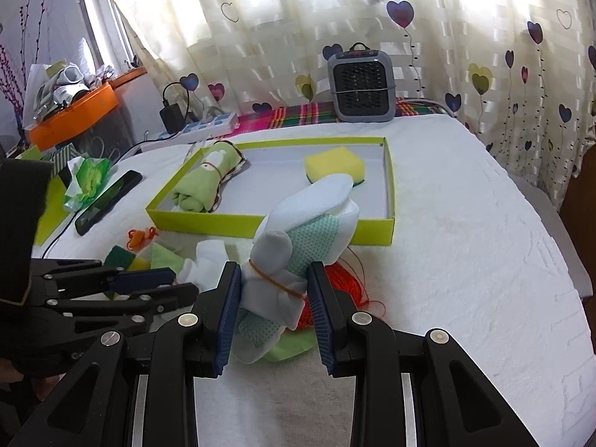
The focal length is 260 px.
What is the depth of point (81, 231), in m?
0.362
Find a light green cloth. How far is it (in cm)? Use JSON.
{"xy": [196, 193], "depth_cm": 29.4}
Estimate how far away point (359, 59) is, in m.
0.378
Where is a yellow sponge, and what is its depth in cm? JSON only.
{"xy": [337, 161], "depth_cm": 28.4}
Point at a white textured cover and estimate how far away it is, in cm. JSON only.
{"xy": [472, 264], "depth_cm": 17.4}
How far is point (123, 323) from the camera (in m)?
0.110
